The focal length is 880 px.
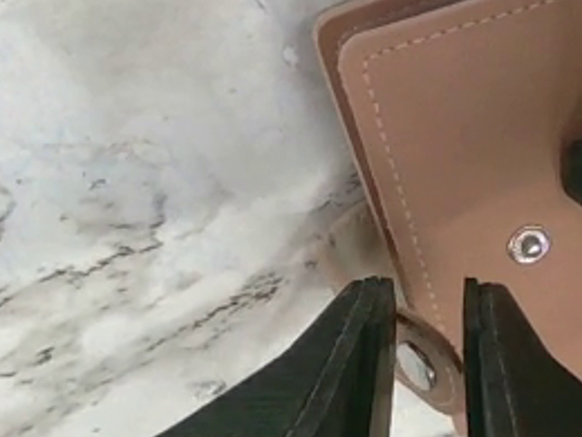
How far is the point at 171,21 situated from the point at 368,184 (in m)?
0.046

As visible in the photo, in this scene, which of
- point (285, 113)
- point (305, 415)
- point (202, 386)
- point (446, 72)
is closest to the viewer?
point (305, 415)

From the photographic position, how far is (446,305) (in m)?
0.178

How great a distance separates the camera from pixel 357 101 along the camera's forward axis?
15.1cm

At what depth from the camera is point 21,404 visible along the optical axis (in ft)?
0.646

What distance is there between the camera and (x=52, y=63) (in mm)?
160

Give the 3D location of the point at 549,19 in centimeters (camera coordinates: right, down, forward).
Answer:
(4.4, -3.5, 14.6)

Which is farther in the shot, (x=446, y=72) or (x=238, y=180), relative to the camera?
(x=238, y=180)

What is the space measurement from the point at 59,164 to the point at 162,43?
0.030 meters

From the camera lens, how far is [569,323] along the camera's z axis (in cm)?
18.4

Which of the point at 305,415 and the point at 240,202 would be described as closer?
the point at 305,415

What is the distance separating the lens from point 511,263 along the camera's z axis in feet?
0.568

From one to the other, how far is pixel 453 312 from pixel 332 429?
8.8 centimetres

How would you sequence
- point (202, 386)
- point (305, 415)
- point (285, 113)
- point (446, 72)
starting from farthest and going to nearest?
point (202, 386)
point (285, 113)
point (446, 72)
point (305, 415)

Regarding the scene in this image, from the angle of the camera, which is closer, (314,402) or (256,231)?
(314,402)

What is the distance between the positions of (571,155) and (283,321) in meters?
0.076

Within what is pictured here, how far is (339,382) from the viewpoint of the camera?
10.1 centimetres

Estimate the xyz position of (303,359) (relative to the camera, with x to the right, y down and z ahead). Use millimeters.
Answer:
(2, 17, 108)

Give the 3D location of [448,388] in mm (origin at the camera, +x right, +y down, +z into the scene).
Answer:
(31, 34, 174)

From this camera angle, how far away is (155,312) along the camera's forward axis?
0.626ft

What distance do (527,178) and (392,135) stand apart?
0.094ft

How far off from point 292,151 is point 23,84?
4.9 cm

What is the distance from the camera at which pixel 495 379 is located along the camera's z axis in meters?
0.097
